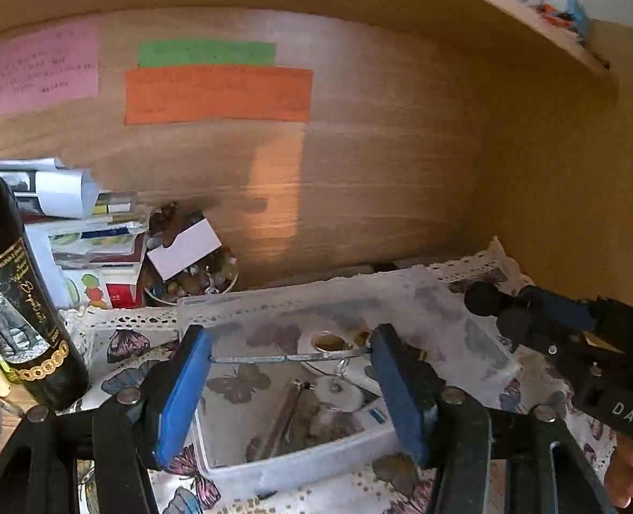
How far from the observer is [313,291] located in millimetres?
392

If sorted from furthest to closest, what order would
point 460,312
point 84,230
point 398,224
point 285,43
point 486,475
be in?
point 398,224 → point 460,312 → point 285,43 → point 84,230 → point 486,475

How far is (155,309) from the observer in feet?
0.95

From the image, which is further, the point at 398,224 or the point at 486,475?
the point at 398,224

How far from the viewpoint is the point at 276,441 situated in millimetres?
232

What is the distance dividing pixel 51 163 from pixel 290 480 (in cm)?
28.6

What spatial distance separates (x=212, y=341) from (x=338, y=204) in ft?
0.78

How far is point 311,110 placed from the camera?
0.35m

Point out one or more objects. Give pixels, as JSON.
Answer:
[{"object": "metal key ring", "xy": [287, 357]}, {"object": "clear plastic box", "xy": [292, 460]}]

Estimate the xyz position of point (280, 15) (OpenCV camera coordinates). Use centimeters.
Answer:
(-3.4, -25.4, 27.9)

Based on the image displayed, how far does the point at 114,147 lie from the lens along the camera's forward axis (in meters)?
0.29

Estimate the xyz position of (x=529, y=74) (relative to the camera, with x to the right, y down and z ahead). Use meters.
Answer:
(0.318, -0.260, 0.353)

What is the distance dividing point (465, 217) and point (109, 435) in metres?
0.58

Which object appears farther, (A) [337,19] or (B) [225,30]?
(A) [337,19]

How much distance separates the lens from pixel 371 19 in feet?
0.93

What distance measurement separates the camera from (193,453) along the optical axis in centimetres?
20.8

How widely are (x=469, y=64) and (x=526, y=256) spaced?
294mm

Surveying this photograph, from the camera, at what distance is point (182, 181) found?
0.34 meters
